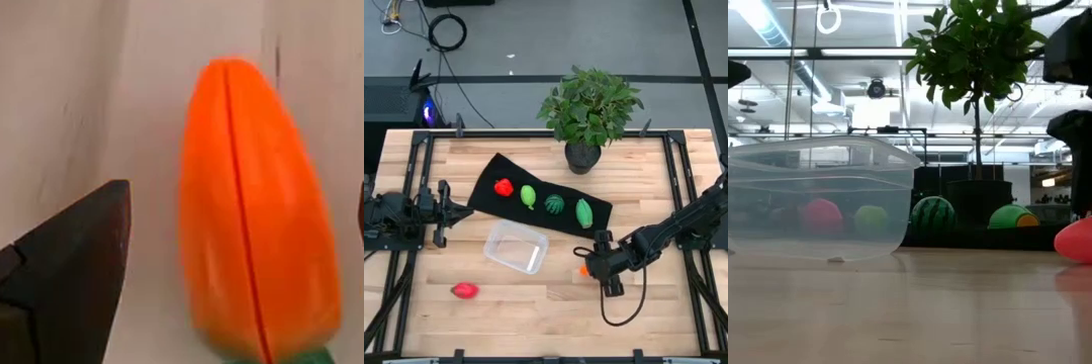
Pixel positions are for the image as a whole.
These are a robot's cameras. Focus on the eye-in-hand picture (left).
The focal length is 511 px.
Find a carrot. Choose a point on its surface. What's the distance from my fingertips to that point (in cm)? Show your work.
Where the fingertips would meet: pixel (255, 200), depth ≈ 10.9 cm
Carrot: pixel (260, 217), depth ≈ 11.7 cm
Ahead = object depth − fingertip depth = 11.7 − 10.9 = 0.8 cm
Right of the fingertips ≈ 0.2 cm
Down from the fingertips ≈ 0.5 cm
Distance = √(ahead² + right² + down²) = √(0.8² + 0.2² + 0.5²) = 1.0 cm
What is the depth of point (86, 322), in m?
0.078
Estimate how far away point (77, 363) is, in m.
0.075
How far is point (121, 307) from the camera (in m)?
0.147
